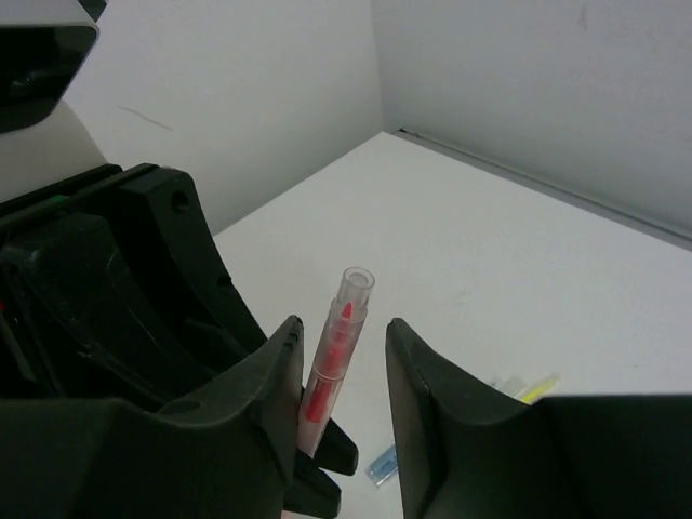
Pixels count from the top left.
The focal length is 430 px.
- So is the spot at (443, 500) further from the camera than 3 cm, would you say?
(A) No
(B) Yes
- B
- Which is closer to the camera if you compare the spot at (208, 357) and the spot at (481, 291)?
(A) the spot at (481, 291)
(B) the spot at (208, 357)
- B
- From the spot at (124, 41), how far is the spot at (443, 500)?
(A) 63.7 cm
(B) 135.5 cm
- A
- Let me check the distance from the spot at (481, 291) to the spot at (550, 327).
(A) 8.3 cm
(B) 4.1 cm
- A
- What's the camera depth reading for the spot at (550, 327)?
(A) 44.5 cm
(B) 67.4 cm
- A
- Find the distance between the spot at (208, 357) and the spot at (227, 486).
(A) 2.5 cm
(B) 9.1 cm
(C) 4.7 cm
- B
